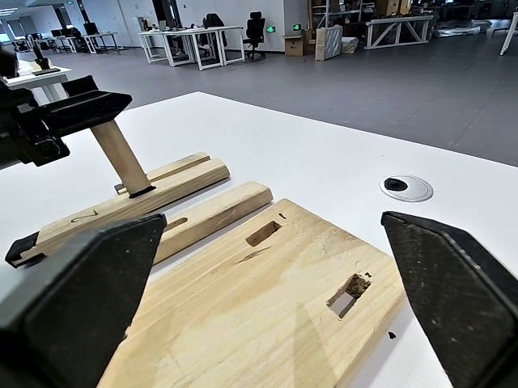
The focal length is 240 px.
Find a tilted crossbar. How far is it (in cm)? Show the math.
Location: (122, 156)
Edge pixels: (102, 124), (141, 192)
Span in pixels = √((141 - 102)² + (192 - 124)²) = 78 px
Real span ≈ 8.2 cm
Depth = focal length · real span / span in pixels = 240 · 8.2 / 78 = 25.2 cm
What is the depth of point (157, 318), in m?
0.17
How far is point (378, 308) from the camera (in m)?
0.16
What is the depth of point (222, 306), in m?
0.17
